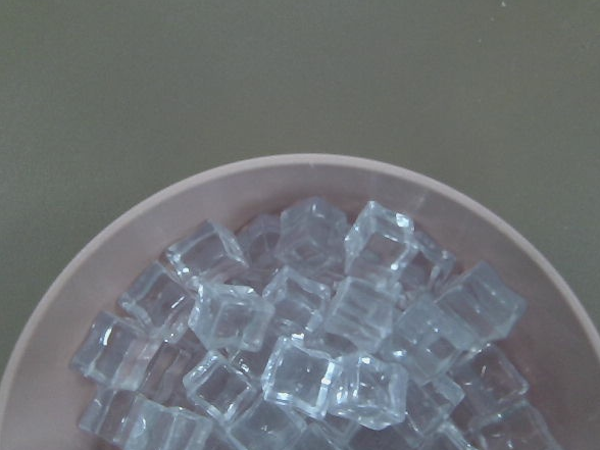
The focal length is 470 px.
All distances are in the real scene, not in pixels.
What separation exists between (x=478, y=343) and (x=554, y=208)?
4.56 inches

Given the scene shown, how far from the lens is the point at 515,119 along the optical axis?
0.845 feet

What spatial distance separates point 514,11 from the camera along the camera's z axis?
0.867 ft

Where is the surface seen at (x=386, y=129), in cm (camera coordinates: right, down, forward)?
(4.6, -5.2, 25.7)

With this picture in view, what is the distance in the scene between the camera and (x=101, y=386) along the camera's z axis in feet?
0.595

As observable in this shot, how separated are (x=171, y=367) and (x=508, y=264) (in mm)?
129

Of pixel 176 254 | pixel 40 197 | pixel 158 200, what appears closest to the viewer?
pixel 158 200

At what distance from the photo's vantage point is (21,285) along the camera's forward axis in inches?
9.64

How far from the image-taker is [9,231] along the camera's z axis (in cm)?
24.8

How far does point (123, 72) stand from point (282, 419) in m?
0.197

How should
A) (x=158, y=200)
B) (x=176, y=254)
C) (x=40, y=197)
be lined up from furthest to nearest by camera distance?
(x=40, y=197), (x=176, y=254), (x=158, y=200)

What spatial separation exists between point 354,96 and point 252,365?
15.4 cm

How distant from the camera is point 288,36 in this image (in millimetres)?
262

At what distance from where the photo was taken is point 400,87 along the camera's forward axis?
259mm

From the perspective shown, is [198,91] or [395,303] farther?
[198,91]

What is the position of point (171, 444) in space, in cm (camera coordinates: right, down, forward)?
(-4.9, 8.3, 17.9)

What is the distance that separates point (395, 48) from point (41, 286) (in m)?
0.228

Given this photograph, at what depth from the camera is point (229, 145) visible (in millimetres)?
255

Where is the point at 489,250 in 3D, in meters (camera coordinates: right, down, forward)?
(0.064, 0.009, 0.161)

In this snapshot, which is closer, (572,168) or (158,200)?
(158,200)

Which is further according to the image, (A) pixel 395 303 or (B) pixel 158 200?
(A) pixel 395 303

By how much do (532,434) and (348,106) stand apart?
0.174m

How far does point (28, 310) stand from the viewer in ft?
0.799
